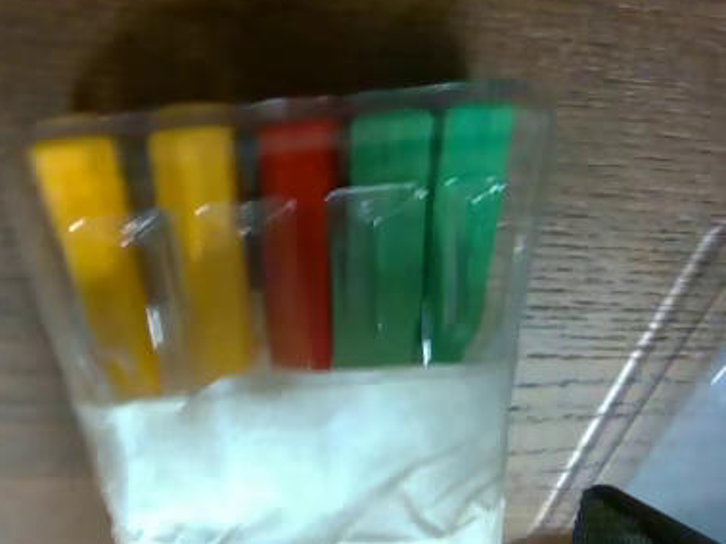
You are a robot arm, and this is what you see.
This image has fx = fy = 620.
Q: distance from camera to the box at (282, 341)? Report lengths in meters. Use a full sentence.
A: Seen from the camera, the box at (282, 341) lies at a depth of 0.083m.
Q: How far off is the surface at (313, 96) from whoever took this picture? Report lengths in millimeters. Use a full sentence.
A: From the lens, the surface at (313, 96) is about 97mm away.
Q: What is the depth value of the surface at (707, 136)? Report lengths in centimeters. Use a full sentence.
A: The surface at (707, 136) appears at a camera distance of 11.3cm.
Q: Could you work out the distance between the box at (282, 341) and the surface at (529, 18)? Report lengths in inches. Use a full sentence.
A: The distance from the box at (282, 341) to the surface at (529, 18) is 2.4in.
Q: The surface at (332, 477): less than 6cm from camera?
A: Nope
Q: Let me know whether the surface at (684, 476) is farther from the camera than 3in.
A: Yep
